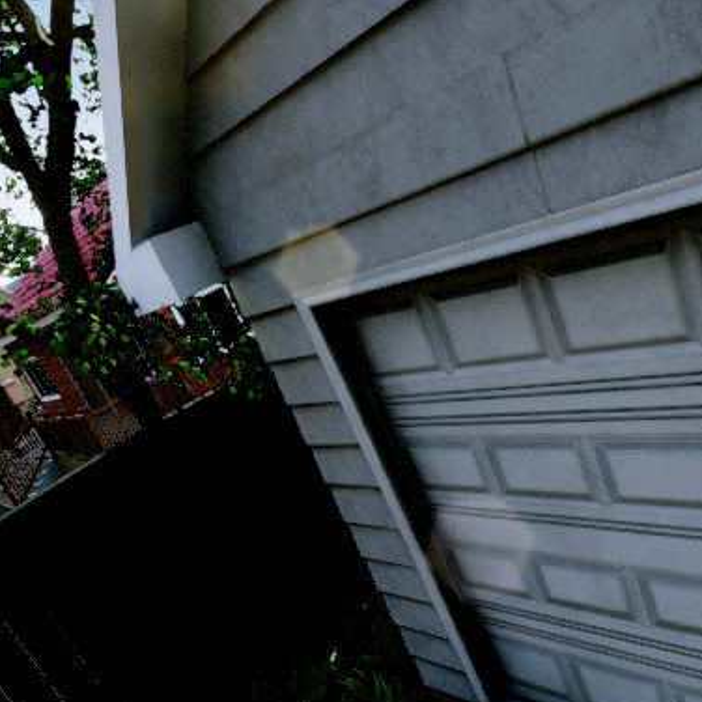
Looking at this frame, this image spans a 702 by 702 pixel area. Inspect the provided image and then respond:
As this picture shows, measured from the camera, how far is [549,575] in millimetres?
2615

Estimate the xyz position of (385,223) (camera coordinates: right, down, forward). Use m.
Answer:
(0.13, -0.46, 2.19)

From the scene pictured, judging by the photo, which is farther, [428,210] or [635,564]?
[635,564]

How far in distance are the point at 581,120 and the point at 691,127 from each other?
271 mm

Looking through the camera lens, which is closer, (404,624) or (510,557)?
(510,557)

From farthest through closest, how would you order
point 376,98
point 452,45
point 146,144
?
1. point 146,144
2. point 376,98
3. point 452,45

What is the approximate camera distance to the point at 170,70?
2.51 metres

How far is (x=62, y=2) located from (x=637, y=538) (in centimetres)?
468

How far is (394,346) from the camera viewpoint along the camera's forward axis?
8.61ft

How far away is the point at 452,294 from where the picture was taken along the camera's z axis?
2.29 m

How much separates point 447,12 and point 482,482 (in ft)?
5.98

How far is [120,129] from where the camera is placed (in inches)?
98.9

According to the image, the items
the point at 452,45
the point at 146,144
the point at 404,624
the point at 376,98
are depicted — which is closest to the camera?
the point at 452,45

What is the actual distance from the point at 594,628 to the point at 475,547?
2.09 ft

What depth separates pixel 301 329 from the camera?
279 centimetres

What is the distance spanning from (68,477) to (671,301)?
150 inches

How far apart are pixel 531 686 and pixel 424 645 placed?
2.04ft

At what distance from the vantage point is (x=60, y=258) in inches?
190

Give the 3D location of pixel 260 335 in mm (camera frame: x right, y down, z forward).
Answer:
(-446, -69, 3033)

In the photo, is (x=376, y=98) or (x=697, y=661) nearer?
(x=376, y=98)

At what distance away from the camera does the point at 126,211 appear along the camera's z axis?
2775mm

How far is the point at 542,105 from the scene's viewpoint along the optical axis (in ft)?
5.38

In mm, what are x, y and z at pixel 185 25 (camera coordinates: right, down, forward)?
(-632, -1252, 2442)
